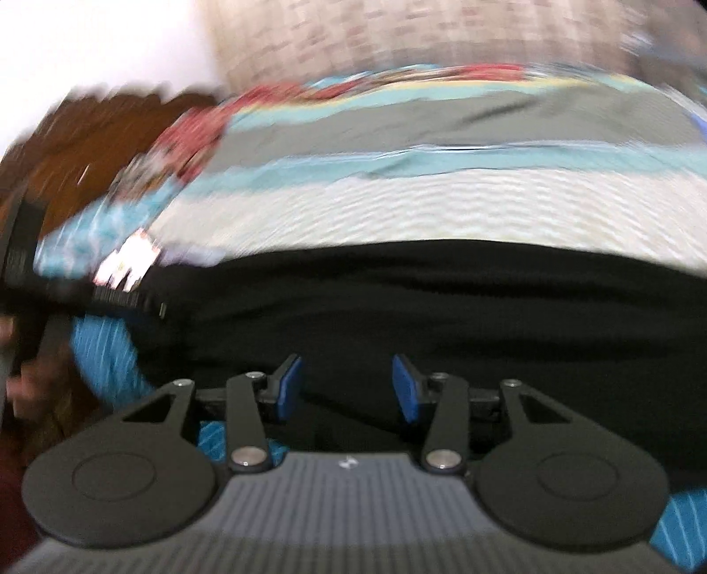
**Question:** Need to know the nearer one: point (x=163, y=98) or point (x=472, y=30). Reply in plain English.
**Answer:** Point (x=472, y=30), by the look of it.

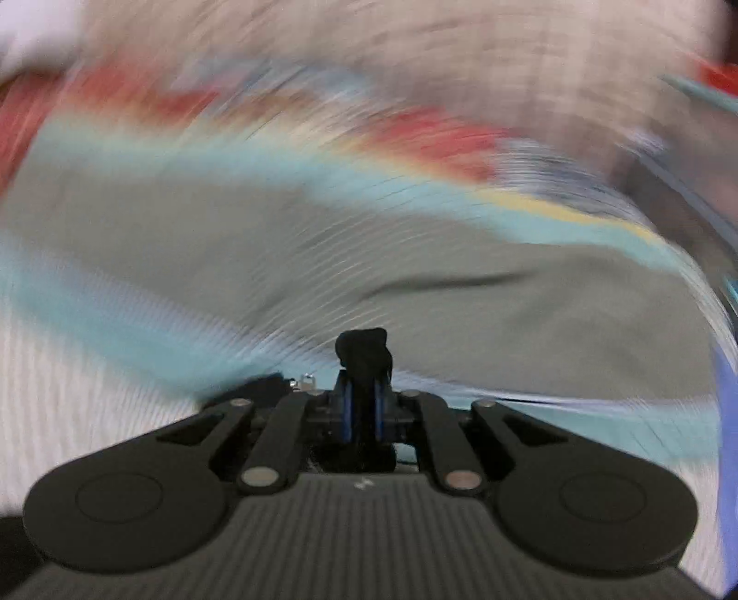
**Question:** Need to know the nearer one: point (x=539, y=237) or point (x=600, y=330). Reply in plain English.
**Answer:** Point (x=600, y=330), by the look of it.

